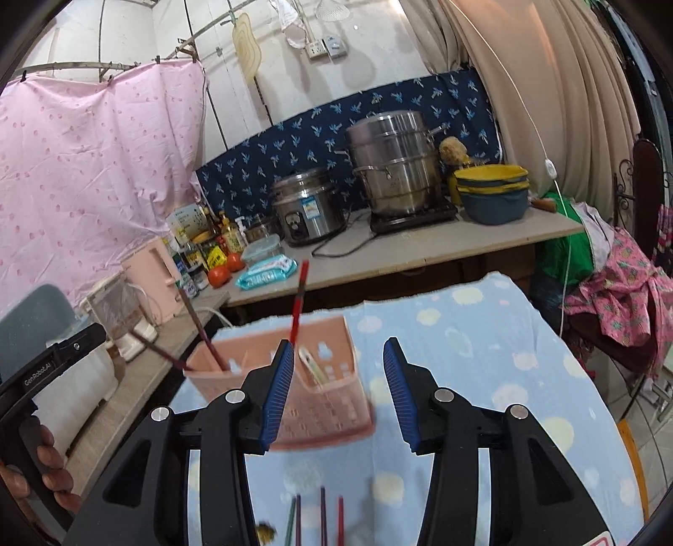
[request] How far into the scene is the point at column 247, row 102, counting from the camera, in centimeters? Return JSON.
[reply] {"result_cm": 104.1}
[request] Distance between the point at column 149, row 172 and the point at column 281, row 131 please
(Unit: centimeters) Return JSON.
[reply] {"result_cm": 63.5}
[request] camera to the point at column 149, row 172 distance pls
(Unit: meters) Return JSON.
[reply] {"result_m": 0.859}
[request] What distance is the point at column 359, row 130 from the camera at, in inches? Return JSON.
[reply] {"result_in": 27.3}
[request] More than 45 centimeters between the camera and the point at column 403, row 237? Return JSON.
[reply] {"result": true}
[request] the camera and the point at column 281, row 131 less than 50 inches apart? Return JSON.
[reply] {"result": true}
